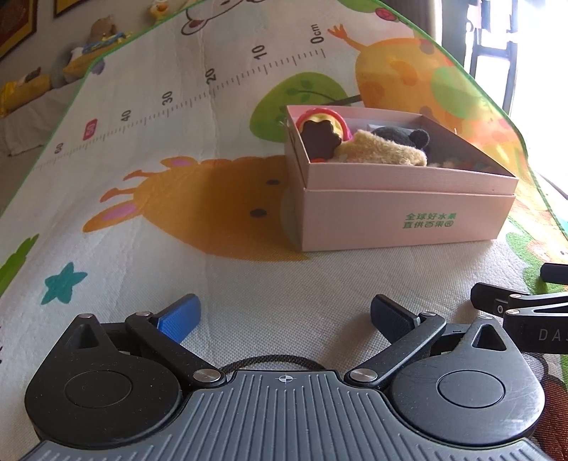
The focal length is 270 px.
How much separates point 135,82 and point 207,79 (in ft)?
0.66

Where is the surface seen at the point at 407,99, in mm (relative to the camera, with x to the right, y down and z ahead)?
(198, -218, 361)

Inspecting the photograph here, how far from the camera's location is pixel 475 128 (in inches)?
13.91

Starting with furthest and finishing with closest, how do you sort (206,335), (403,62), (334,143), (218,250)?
(403,62) > (334,143) > (218,250) > (206,335)

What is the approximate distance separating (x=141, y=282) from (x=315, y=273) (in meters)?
0.12

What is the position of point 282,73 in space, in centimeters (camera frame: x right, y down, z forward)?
(-0.7, -26.6, 38.6)

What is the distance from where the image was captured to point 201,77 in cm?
42.0

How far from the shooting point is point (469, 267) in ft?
0.58

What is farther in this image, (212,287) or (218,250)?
(218,250)

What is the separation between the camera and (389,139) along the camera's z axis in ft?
0.70

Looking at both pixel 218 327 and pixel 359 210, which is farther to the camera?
pixel 359 210

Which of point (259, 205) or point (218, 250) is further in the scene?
point (259, 205)

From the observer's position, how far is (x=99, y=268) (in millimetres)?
164

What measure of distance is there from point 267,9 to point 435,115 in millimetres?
366

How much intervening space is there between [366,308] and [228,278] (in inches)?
3.65

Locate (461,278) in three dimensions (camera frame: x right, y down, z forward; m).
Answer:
(0.134, 0.035, 0.169)

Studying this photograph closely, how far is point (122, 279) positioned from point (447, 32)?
4.056 feet

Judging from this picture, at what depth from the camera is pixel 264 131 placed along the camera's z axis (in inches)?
15.59

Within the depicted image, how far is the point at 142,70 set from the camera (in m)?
0.45

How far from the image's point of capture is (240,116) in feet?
1.33

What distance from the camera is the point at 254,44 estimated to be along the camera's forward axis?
15.15 inches

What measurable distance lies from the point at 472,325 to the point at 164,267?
0.18 metres

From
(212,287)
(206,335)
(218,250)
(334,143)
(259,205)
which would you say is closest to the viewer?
(206,335)
